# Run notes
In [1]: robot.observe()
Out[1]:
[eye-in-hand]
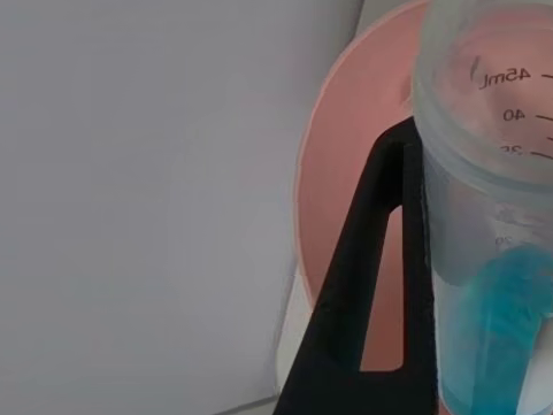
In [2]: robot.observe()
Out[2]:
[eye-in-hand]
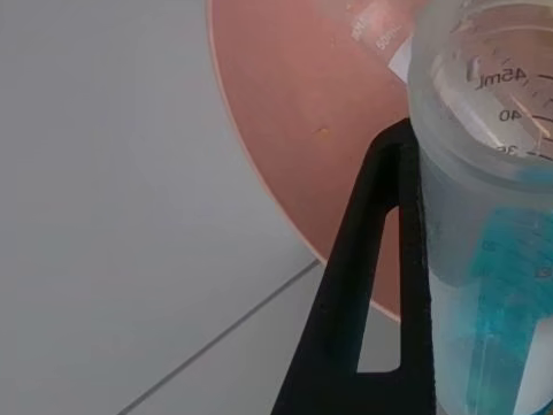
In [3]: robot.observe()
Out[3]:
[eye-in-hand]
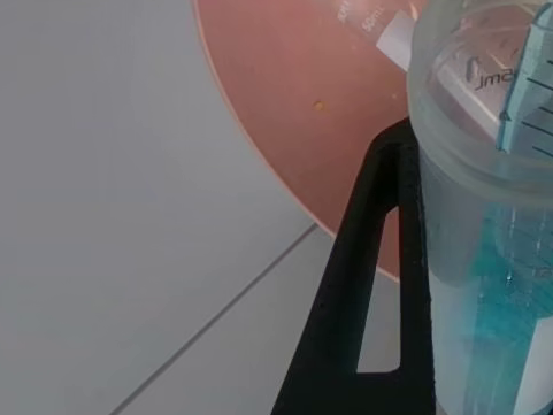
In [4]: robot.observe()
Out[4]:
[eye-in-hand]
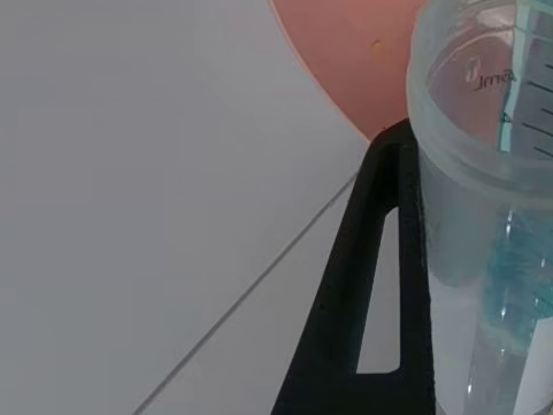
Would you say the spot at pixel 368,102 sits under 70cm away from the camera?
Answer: yes
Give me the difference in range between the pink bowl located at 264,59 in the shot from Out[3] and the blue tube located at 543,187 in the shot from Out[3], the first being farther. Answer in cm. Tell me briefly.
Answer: Close to 17.7cm.
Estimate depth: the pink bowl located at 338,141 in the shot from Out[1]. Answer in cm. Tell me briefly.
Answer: Close to 29.1cm.
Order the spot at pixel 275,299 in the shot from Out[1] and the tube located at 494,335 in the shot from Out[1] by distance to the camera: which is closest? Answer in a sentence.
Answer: It's the tube located at 494,335 in the shot from Out[1].
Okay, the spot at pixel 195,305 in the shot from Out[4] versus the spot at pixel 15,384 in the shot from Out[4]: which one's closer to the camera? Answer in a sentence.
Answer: That would be the spot at pixel 15,384 in the shot from Out[4].
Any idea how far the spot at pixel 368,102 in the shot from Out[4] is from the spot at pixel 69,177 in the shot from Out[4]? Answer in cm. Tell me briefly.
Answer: Best guess: 12.5cm.
